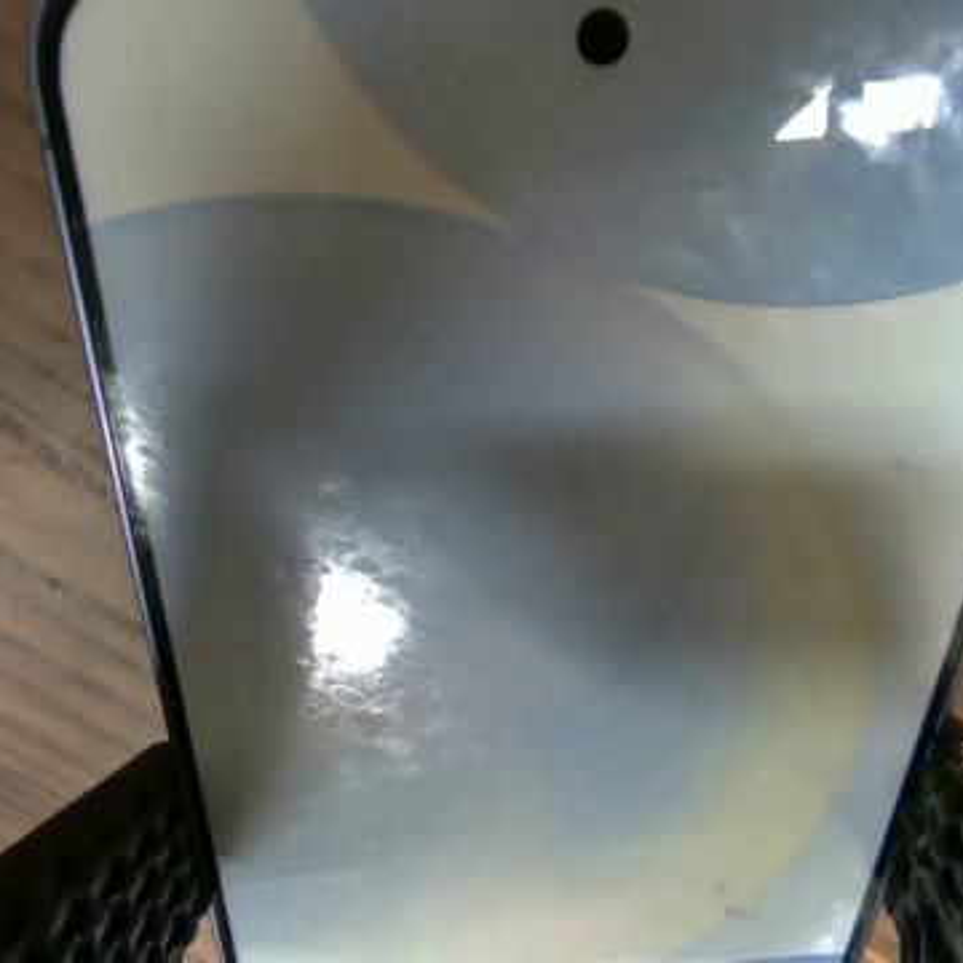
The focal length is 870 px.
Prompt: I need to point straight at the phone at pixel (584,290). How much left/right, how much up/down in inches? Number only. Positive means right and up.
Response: (0.2, 2.2)

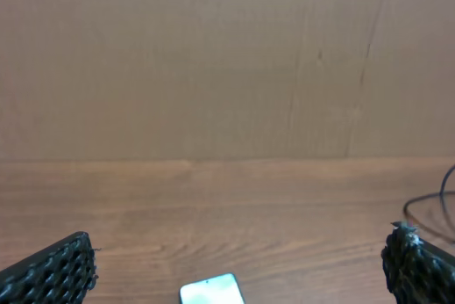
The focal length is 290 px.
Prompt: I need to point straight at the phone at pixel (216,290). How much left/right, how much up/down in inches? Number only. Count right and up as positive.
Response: (-0.8, -9.9)

